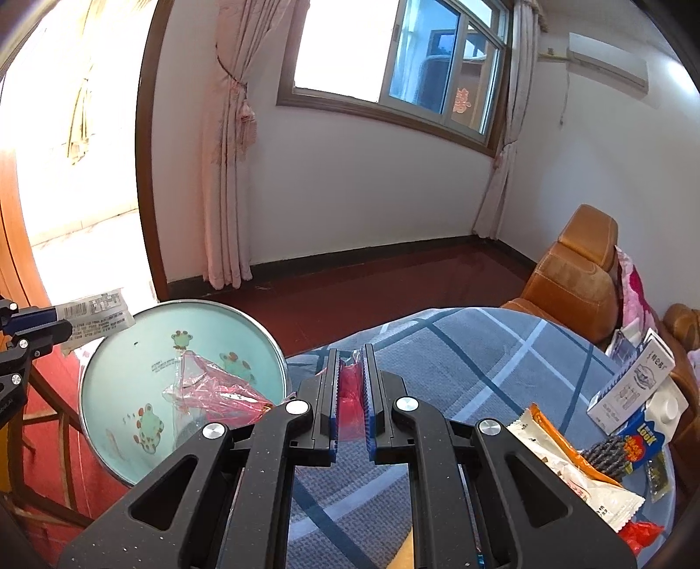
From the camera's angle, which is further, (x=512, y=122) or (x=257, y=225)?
(x=512, y=122)

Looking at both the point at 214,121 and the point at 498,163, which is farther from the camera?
the point at 498,163

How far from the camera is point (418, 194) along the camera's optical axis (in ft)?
5.37

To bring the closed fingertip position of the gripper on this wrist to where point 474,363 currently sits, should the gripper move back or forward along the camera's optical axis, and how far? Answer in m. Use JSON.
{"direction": "forward", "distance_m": 0.132}

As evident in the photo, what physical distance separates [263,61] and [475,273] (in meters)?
1.95

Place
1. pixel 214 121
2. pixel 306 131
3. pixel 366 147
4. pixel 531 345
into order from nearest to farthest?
pixel 531 345 → pixel 214 121 → pixel 306 131 → pixel 366 147

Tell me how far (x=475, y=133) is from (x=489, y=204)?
65.6cm

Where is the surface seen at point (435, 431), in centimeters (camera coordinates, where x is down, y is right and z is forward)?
(4.0, 2.5, 6.4)

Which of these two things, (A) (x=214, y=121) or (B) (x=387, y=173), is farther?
(B) (x=387, y=173)

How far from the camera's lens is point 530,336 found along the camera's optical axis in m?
0.31

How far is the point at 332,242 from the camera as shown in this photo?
1481mm

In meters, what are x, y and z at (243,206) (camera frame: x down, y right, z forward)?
(-0.312, -0.399, 0.957)

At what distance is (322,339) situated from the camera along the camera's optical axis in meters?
1.14

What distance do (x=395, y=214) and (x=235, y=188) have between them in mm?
1034

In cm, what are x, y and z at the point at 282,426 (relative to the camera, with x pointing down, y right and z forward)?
(3.9, -1.8, 6.8)

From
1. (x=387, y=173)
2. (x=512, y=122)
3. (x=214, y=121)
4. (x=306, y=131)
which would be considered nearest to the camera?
(x=214, y=121)

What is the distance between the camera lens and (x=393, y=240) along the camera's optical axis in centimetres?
175.4

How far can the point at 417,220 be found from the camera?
69.95 inches

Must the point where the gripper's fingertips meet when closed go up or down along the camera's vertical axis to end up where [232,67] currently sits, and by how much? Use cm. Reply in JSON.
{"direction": "up", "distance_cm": 77.8}

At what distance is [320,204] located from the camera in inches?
51.12

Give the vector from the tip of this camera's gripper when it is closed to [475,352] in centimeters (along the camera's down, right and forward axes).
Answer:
(3.7, 14.4, 14.6)

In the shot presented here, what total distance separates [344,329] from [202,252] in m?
0.72

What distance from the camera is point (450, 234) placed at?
6.872ft

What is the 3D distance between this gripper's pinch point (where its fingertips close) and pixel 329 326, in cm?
108.8

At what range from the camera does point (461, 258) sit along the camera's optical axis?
2.09 meters

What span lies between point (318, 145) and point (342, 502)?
4.108ft

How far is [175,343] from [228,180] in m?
0.75
